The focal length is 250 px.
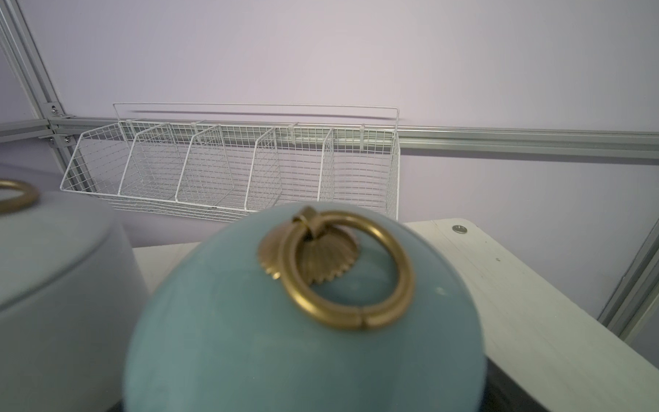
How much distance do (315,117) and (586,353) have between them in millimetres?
393

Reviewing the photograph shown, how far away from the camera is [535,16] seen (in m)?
0.32

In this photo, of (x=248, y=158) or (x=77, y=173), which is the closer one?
(x=248, y=158)

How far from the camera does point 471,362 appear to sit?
0.248 ft

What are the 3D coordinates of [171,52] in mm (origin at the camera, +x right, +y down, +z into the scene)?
(-279, -252, 424)

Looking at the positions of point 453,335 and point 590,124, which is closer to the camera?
point 453,335

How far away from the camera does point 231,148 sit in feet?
1.57

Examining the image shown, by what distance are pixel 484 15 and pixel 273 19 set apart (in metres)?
0.30

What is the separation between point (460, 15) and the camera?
13.04 inches

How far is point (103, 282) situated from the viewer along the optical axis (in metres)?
0.08

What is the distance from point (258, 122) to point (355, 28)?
213 mm

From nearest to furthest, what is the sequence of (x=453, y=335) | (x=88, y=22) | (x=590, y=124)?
(x=453, y=335)
(x=590, y=124)
(x=88, y=22)

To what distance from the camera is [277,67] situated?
0.40 meters

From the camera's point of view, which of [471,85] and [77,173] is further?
[77,173]

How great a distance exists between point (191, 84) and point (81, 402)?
48.1cm

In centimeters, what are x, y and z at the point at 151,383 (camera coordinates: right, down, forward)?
(-4.2, 3.9, 5.8)

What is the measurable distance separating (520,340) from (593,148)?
36.8 centimetres

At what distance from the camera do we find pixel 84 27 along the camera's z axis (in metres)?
0.43

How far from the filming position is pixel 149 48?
0.43 m

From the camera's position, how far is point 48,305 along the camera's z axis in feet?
0.21

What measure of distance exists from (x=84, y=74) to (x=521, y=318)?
74.5 cm

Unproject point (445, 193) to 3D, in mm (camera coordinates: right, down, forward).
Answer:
(206, -22, 442)

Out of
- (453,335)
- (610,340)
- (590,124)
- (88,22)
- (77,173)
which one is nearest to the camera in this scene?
(453,335)
